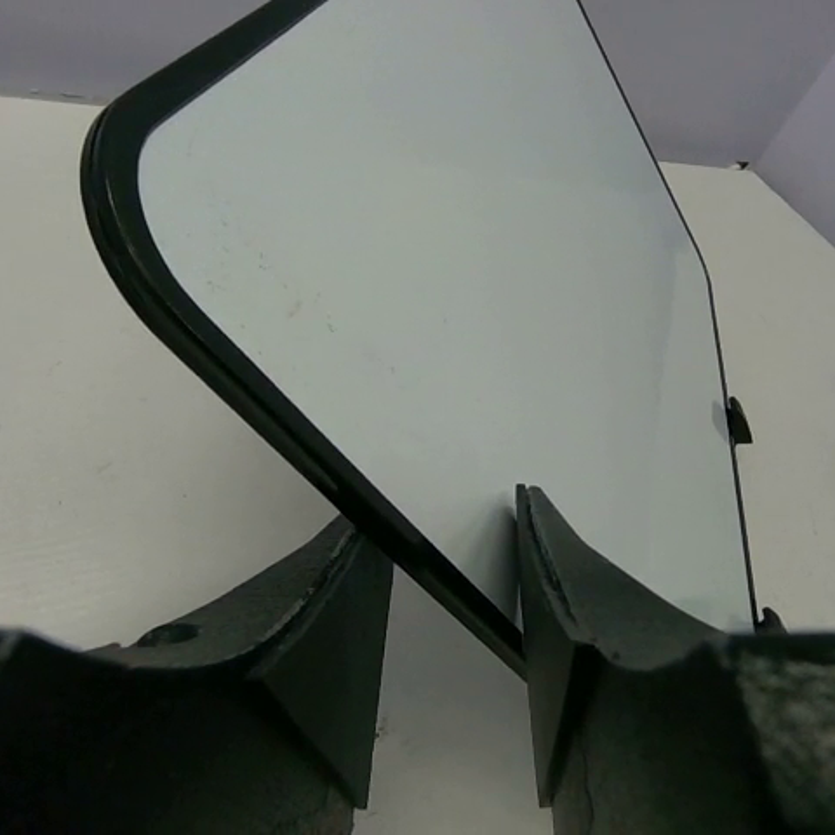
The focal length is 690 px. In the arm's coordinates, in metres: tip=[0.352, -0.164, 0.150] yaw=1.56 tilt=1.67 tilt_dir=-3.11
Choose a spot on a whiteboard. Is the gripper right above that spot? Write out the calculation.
Whiteboard: pixel (411, 209)
Going straight down, the gripper lands at: (457, 503)
Offset right in the image ≈ -0.027 m
Offset up in the image ≈ 0.054 m
Image right, in the arm's axes = (cos(yaw), sin(yaw)) = (cos(1.56), sin(1.56)) = (0.011, 1.000)
Image up, in the arm's axes = (-sin(yaw), cos(yaw)) = (-1.000, 0.011)
Move = offset right × image right + offset up × image up = -0.027 × (0.011, 1.000) + 0.054 × (-1.000, 0.011) = (-0.054, -0.026) m
Goal = tip + move = (0.352, -0.164) + (-0.054, -0.026) = (0.298, -0.190) m
Distance to move = √((-0.054)² + (-0.026)²) = 0.060 m
Lined up (within 0.02 m)? 0.060 ≥ 0.02, so no
